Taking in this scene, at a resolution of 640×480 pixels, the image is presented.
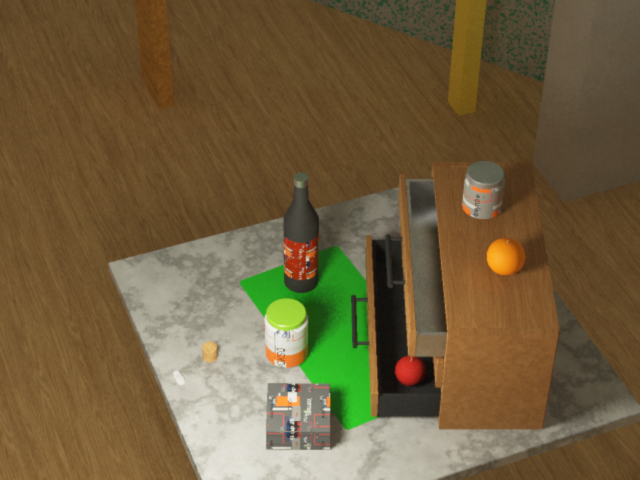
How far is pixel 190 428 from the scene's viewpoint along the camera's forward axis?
114.98 inches

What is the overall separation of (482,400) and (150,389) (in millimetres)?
1603

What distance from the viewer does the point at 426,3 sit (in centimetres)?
543.1

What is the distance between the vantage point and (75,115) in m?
5.187

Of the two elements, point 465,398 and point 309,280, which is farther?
point 309,280

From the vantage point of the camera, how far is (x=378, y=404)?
2.906 metres

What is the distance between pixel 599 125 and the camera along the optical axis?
4.682 meters

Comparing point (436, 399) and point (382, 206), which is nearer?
point (436, 399)

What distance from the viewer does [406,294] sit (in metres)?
2.871

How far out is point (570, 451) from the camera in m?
4.086

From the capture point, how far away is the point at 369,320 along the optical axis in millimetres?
3026

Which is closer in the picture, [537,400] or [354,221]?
[537,400]

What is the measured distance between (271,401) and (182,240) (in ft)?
6.143

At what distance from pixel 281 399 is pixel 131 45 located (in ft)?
9.432

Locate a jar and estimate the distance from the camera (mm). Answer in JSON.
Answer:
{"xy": [286, 333], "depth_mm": 2967}

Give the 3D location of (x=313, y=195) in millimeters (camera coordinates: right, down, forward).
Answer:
(-22, -149, 4879)

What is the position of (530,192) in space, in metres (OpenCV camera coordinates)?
(0.437, -0.099, 3.034)

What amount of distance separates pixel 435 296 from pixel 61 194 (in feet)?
7.375
